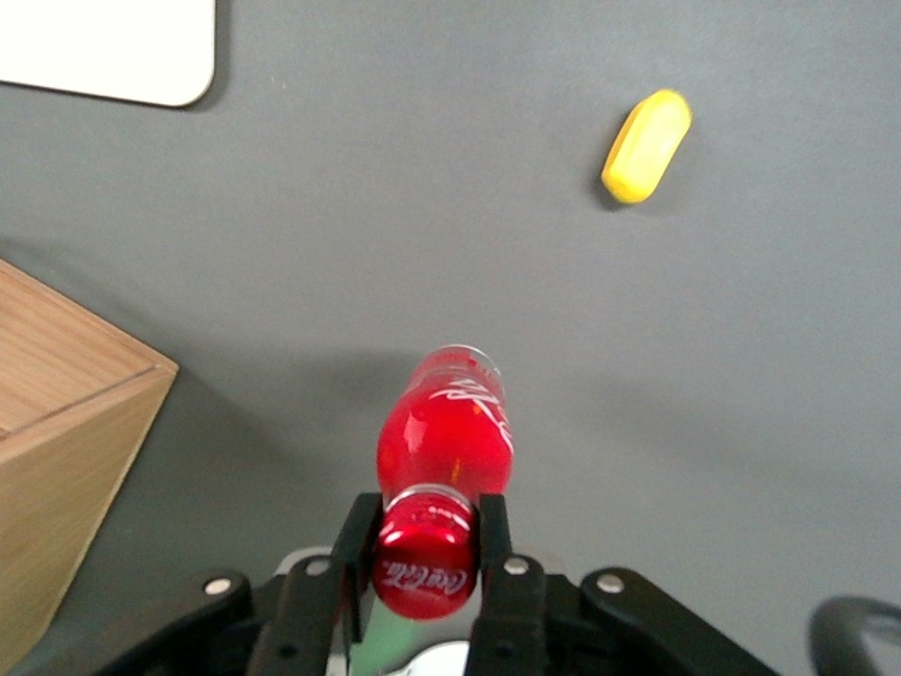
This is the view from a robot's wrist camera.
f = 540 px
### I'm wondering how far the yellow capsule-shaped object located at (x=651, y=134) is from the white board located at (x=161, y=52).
The distance separating the white board located at (x=161, y=52) and the yellow capsule-shaped object located at (x=651, y=134) is roughly 37.9 cm.

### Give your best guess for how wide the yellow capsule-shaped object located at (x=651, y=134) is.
The yellow capsule-shaped object located at (x=651, y=134) measures 4.3 cm across.

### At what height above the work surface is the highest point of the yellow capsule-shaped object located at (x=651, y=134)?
Measured up from the work surface, the highest point of the yellow capsule-shaped object located at (x=651, y=134) is at 5.0 cm.

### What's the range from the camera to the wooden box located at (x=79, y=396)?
From the lens, the wooden box located at (x=79, y=396) is about 39.0 cm away.

